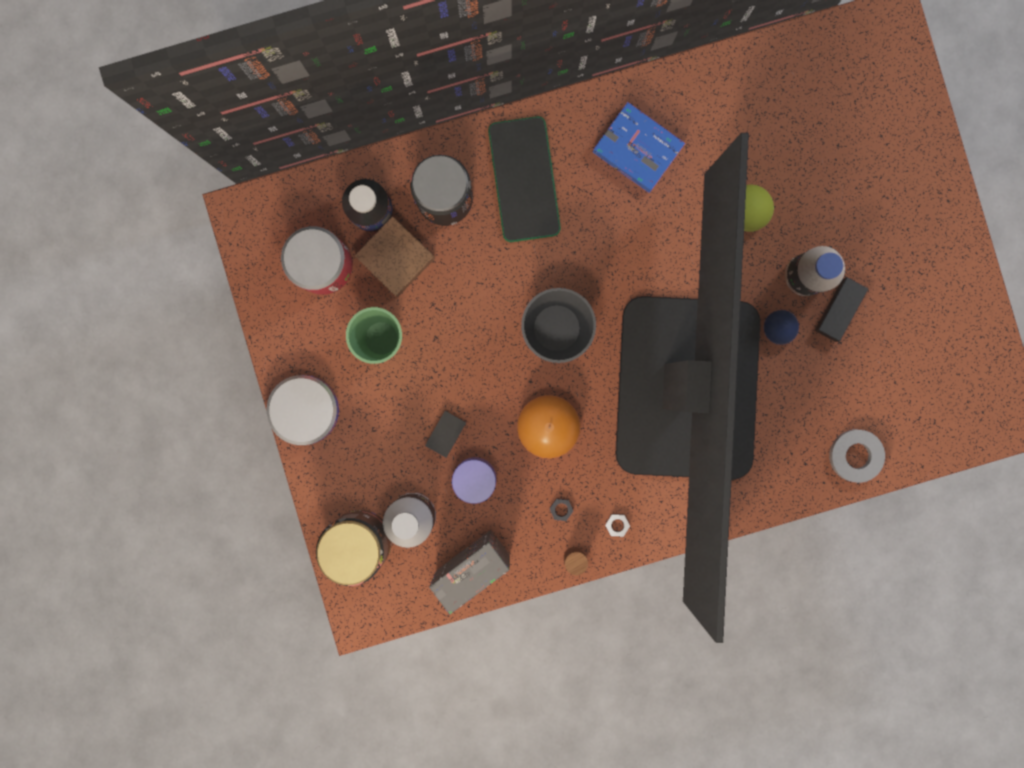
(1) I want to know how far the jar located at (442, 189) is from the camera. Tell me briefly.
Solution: 187 cm.
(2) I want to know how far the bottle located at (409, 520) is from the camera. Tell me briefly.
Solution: 187 cm.
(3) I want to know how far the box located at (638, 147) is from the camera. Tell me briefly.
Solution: 199 cm.
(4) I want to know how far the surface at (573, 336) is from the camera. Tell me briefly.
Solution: 201 cm.
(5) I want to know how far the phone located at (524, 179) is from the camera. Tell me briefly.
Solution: 201 cm.
